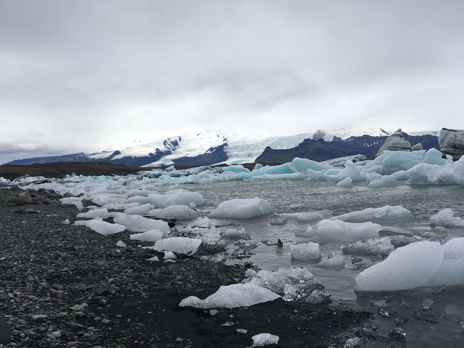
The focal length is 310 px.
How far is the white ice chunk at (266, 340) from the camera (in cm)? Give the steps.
Edge pixels: (253, 340), (279, 337)
True size: about 20.2 cm
Size in pixels = sqrt((279 - 253)^2 + (340 - 337)^2) = 26 px
Depth = focal length * true size / size in pixels = 310 * 20.2 / 26 = 240.8 cm
